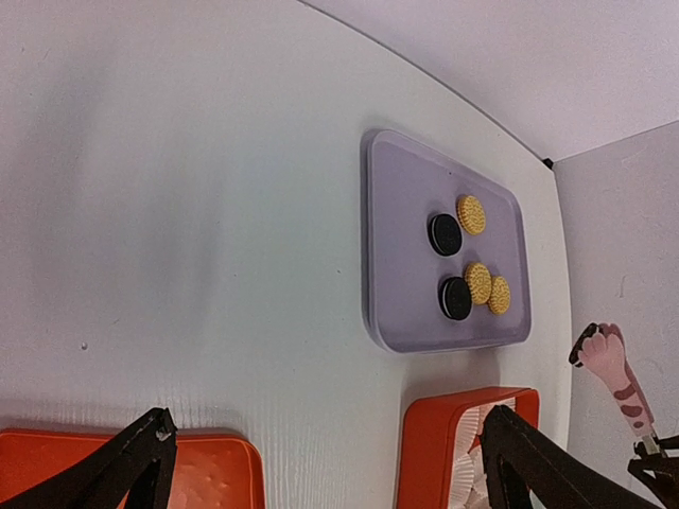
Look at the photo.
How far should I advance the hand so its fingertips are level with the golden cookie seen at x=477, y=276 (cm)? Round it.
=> Around 28cm
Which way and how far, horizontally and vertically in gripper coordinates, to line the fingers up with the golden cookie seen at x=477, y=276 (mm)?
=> Right 171mm, then down 108mm
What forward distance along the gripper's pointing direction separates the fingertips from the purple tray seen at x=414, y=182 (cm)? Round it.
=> Around 31cm
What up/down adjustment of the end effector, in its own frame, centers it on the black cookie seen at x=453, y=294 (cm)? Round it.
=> Down 11cm
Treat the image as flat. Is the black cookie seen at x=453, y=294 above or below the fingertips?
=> Above
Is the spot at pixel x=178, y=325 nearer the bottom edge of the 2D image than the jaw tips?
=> No
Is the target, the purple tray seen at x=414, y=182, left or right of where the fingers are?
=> Right
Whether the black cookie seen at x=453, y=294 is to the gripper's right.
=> Yes
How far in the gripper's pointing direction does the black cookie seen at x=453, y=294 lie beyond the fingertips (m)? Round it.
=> Around 0.24m
